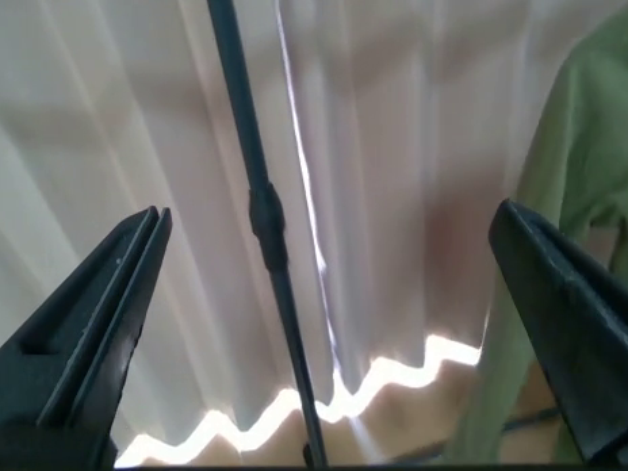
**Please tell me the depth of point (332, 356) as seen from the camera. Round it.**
~104 cm

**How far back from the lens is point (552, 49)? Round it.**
~72 cm

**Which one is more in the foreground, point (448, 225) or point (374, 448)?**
point (448, 225)

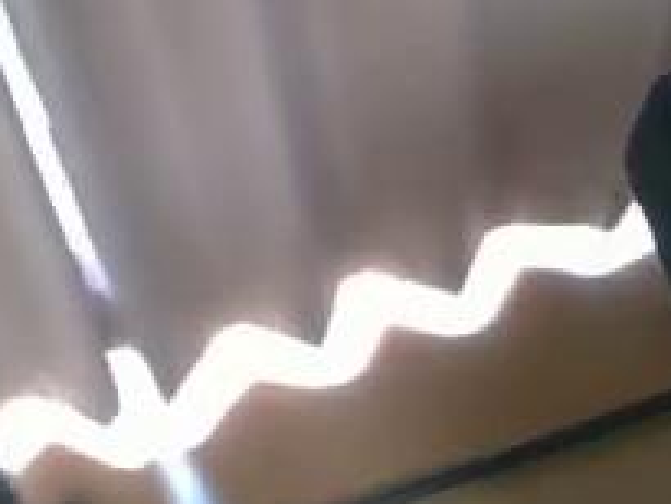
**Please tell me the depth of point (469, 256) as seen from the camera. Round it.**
~120 cm

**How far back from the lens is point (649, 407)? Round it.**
~123 cm

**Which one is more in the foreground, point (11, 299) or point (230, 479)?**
point (11, 299)

